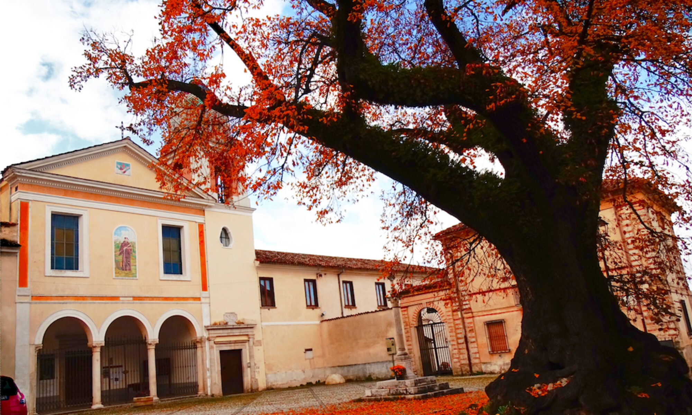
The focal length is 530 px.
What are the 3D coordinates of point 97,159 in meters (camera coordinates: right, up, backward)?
(-10.03, 1.95, -21.38)

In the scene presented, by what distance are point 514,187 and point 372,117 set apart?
3830mm

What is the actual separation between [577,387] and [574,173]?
2891 mm

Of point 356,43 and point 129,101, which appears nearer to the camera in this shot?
point 356,43

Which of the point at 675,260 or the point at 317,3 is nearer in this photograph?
the point at 317,3

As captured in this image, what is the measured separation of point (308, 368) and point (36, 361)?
42.6 ft

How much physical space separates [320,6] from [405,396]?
964cm

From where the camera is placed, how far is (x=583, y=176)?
7230 millimetres

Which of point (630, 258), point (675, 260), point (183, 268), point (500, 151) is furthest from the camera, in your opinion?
point (183, 268)

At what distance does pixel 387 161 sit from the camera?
7.85m

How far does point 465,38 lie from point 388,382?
947 cm

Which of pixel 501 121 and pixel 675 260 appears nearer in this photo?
pixel 501 121

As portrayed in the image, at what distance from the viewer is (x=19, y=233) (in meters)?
18.3

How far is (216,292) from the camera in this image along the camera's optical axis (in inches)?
944

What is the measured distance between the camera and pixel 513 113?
24.2 ft

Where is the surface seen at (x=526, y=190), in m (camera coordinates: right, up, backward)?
(2.74, 0.26, -8.07)

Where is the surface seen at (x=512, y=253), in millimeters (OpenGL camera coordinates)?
(2480, -679, -7871)

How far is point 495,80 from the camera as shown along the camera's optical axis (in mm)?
7379

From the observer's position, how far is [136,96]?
9.20 metres

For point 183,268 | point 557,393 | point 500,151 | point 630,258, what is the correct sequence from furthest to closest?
point 183,268 → point 630,258 → point 500,151 → point 557,393

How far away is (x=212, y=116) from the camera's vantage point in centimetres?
1189

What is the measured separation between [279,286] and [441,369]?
8929mm

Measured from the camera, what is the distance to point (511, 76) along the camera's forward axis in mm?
7980
